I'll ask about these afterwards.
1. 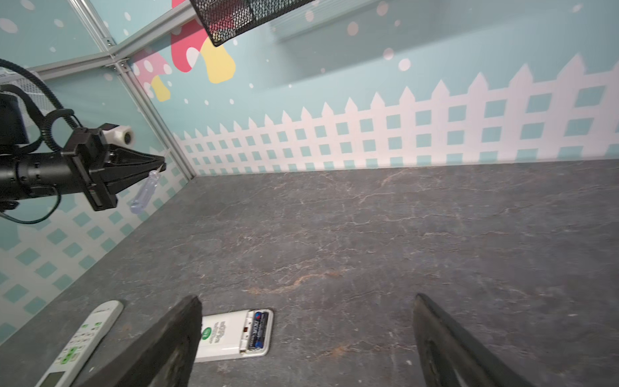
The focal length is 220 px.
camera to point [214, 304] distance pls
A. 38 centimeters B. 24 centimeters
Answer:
A. 38 centimeters
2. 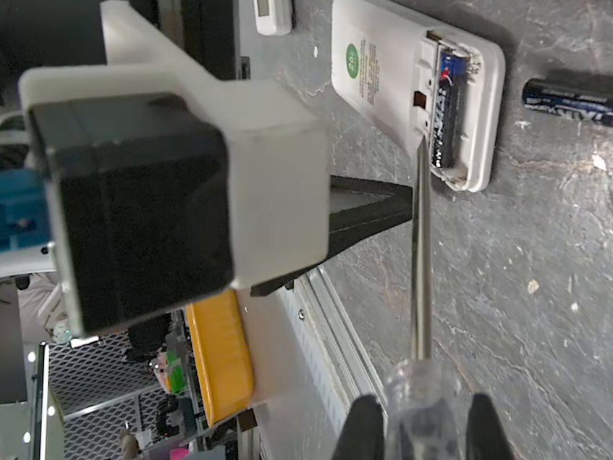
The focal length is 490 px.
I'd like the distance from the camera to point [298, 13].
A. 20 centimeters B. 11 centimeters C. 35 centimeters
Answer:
C. 35 centimeters
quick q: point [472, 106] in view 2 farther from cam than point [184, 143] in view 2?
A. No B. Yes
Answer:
B. Yes
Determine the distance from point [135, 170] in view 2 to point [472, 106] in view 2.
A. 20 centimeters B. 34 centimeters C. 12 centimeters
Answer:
C. 12 centimeters
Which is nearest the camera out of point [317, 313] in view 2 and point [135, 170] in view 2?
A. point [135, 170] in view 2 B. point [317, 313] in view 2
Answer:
A. point [135, 170] in view 2
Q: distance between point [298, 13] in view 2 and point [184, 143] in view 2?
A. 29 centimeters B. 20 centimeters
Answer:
A. 29 centimeters
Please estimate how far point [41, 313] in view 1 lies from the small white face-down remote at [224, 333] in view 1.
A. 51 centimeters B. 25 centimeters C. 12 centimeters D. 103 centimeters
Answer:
A. 51 centimeters
